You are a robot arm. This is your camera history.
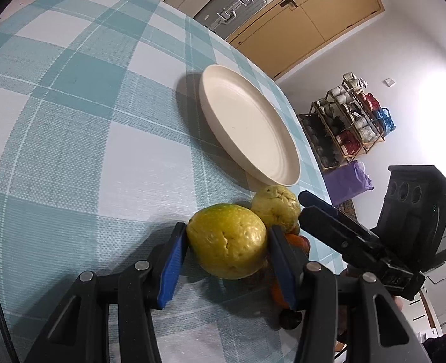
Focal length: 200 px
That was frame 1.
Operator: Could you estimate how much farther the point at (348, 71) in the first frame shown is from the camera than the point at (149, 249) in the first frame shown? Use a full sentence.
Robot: Behind the point at (149, 249) in the first frame shown, at a greater camera distance, sits the point at (348, 71) in the first frame shown, by 1546 mm.
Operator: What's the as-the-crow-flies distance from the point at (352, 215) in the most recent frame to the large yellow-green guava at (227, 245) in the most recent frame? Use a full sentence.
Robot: The real-world distance between the point at (352, 215) in the most recent frame and the large yellow-green guava at (227, 245) in the most recent frame is approximately 1790 mm.
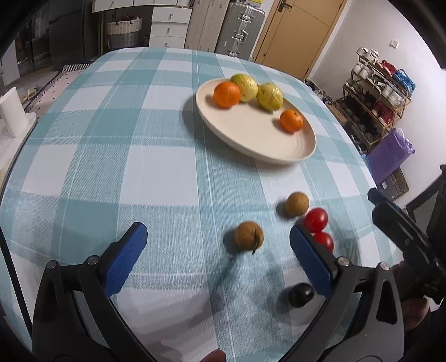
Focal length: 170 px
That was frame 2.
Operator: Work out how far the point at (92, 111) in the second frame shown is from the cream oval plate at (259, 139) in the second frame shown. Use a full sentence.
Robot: Taking depth into account, the point at (92, 111) in the second frame shown and the cream oval plate at (259, 139) in the second frame shown are 256 mm apart.
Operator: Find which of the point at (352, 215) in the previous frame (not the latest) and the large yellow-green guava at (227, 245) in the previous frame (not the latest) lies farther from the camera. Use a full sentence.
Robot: Checking the point at (352, 215) in the previous frame (not the latest) against the large yellow-green guava at (227, 245) in the previous frame (not the latest), the farther from the camera turns out to be the point at (352, 215) in the previous frame (not the latest).
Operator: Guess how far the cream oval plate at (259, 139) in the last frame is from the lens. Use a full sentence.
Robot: The cream oval plate at (259, 139) in the last frame appears at a camera distance of 235 mm.
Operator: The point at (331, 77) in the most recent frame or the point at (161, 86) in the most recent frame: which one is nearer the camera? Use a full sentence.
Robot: The nearer to the camera, of the point at (331, 77) in the most recent frame and the point at (161, 86) in the most recent frame, is the point at (161, 86) in the most recent frame.
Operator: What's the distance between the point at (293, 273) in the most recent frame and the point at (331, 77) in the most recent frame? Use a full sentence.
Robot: Going straight from the point at (293, 273) in the most recent frame to the point at (331, 77) in the most recent frame covers 2500 mm.
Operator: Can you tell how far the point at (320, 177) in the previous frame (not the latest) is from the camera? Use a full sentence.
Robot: The estimated depth of the point at (320, 177) in the previous frame (not the latest) from the camera is 476 mm.
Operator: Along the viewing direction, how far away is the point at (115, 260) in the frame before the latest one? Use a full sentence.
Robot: The camera is separated from the point at (115, 260) in the frame before the latest one by 94 mm.
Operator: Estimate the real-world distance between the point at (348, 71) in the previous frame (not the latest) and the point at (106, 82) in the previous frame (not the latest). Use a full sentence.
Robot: Going straight from the point at (348, 71) in the previous frame (not the latest) to the point at (106, 82) in the previous frame (not the latest) covers 2474 mm.
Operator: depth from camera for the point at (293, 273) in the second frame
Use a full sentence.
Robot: The camera is separated from the point at (293, 273) in the second frame by 142 mm.
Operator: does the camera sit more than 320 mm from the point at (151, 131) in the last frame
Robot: nope
